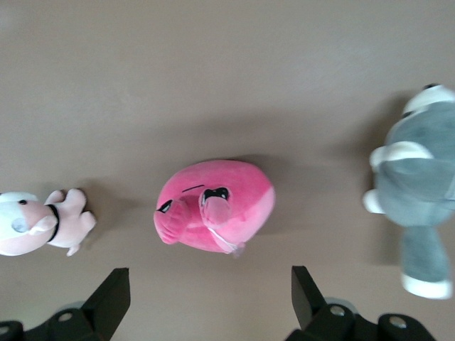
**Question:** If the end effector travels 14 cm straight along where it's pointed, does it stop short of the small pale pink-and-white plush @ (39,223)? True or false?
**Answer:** True

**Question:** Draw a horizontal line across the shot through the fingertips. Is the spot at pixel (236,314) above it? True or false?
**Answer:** False

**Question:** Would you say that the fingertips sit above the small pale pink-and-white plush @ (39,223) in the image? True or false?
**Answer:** False

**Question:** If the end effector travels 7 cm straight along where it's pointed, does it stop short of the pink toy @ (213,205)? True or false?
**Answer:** True

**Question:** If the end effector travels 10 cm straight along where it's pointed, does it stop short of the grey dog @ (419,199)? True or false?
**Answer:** True

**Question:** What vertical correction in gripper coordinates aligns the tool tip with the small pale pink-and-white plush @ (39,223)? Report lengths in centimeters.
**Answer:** Down by 5.9 cm

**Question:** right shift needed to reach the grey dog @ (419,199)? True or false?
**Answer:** True

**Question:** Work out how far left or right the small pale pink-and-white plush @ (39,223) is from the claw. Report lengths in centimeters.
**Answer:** Left by 30.1 cm

